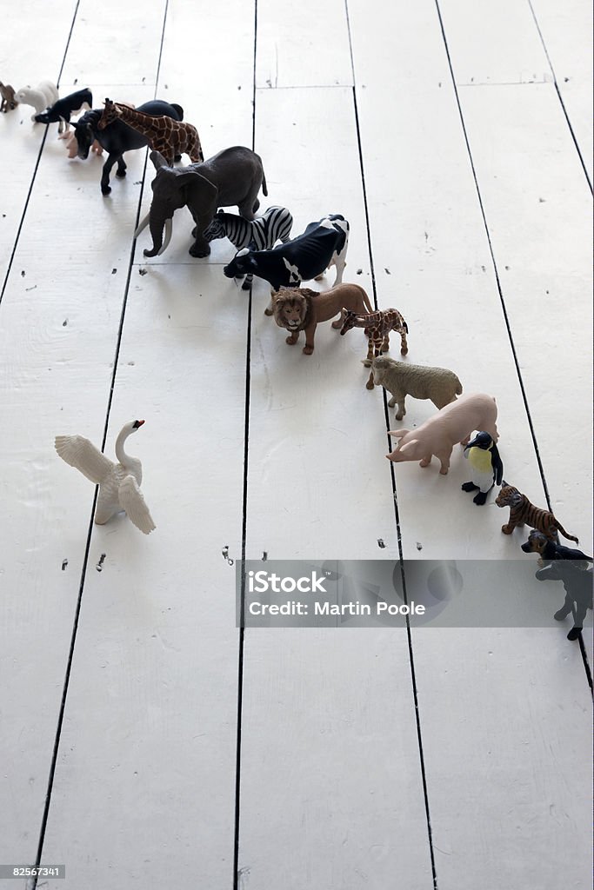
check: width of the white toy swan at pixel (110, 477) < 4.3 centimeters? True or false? false
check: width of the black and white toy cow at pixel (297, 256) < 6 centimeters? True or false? true
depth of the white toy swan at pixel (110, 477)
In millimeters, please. It's 1104 millimeters away.
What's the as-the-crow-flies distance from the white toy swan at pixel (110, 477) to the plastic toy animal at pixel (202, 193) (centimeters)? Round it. Roughly 30 centimeters in a straight line.
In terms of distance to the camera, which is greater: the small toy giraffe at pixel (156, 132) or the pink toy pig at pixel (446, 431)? The more distant is the small toy giraffe.
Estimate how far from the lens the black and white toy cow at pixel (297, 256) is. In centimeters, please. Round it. It's 121 centimeters away.
